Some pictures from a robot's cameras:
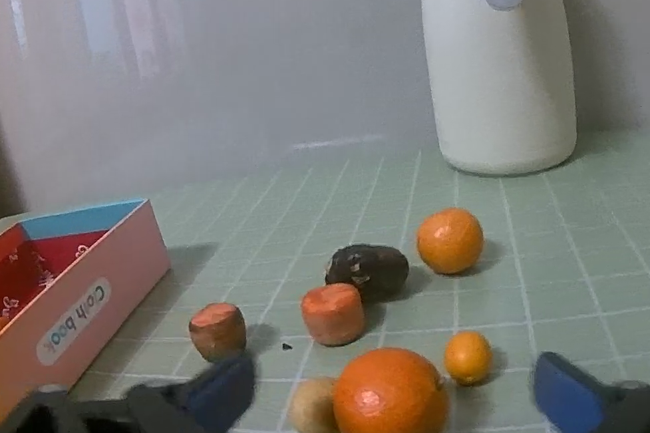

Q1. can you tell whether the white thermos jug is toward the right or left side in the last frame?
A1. Right

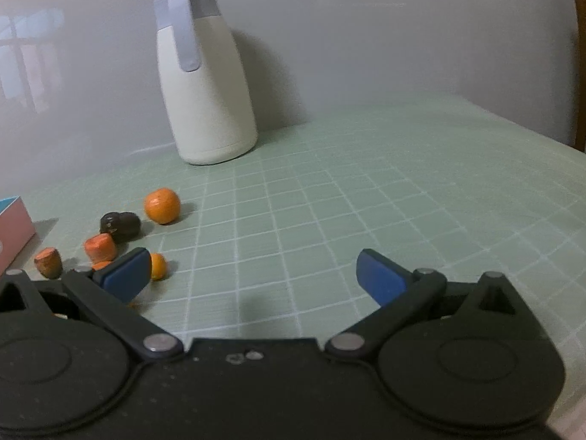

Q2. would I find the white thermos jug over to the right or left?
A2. Left

